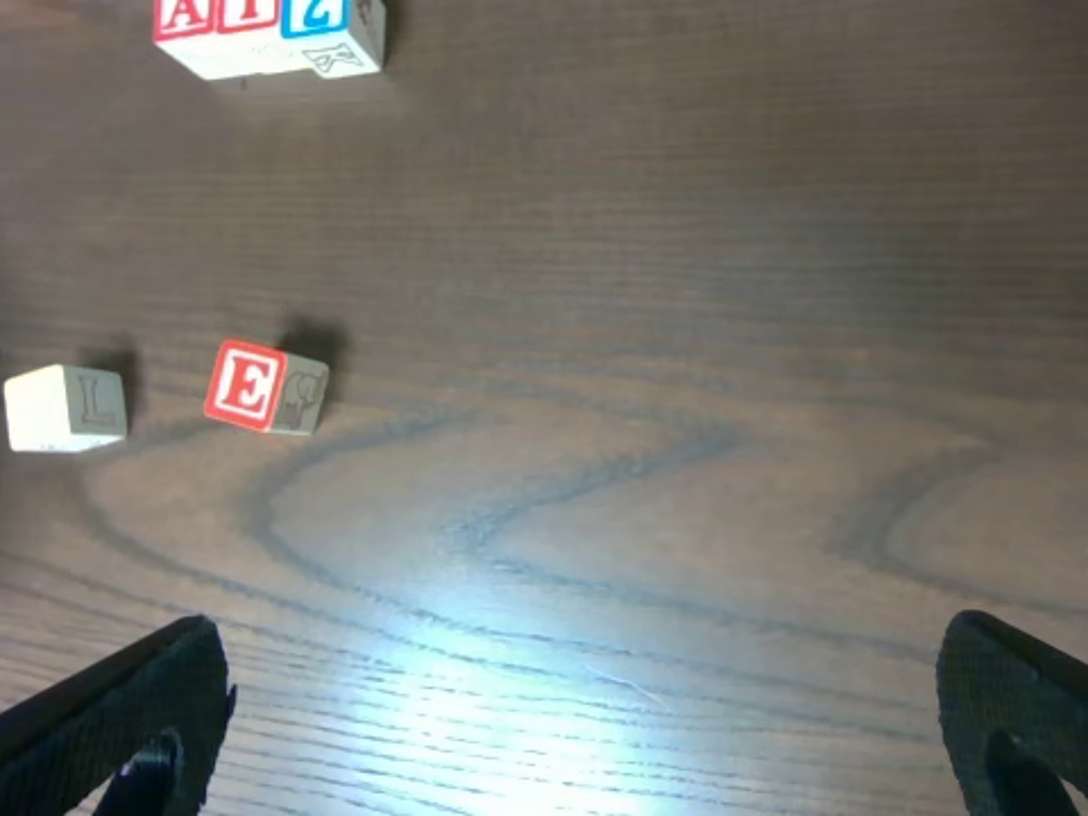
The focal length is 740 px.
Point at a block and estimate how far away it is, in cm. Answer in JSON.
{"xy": [62, 397], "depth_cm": 29.1}
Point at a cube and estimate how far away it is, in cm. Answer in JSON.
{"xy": [232, 37], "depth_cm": 29.0}
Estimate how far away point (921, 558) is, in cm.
24.4
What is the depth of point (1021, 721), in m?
0.075
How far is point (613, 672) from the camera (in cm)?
26.4
